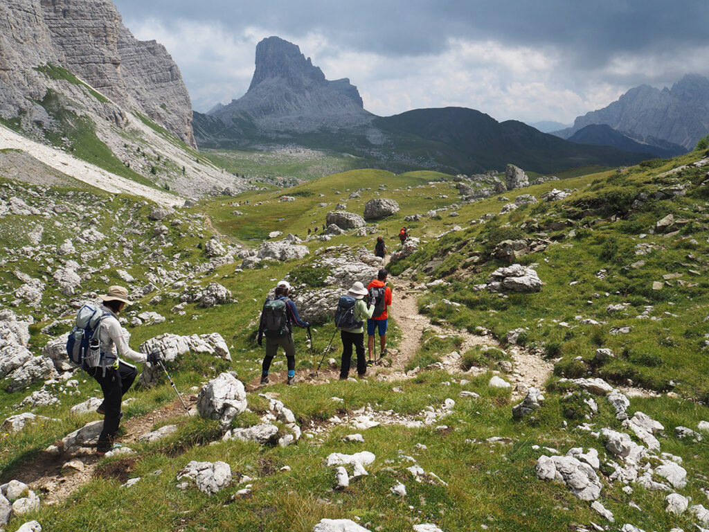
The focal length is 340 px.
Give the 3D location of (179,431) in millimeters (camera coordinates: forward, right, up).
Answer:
(9320, -4742, -4479)

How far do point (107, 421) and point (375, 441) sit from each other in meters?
7.36

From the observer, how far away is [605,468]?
26.1 feet

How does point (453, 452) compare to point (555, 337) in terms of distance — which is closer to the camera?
point (453, 452)

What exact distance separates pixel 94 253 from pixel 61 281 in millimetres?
9813

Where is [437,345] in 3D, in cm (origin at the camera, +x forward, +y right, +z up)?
(1797, 436, -415)

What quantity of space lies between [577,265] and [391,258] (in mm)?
19081

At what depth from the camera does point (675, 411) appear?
1011 cm

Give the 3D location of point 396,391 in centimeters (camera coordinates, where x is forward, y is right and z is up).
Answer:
(1321, 161, -480)

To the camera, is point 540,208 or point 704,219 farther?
point 540,208

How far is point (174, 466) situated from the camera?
7910 millimetres

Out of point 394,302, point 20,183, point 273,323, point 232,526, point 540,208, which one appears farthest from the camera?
point 20,183

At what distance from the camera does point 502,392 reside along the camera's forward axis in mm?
12773

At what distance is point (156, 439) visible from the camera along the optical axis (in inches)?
363

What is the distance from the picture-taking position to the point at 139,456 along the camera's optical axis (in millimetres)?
8570

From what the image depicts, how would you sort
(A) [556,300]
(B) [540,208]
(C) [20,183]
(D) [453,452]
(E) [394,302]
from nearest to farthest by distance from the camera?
(D) [453,452]
(A) [556,300]
(E) [394,302]
(B) [540,208]
(C) [20,183]

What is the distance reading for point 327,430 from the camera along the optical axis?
1017 centimetres

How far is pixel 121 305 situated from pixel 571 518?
11.6 meters

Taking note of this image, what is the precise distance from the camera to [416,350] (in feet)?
60.5

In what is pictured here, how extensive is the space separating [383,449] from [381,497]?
81.8 inches

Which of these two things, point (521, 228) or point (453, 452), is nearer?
point (453, 452)

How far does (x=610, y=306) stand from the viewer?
17.2m

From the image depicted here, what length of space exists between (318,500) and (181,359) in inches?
492
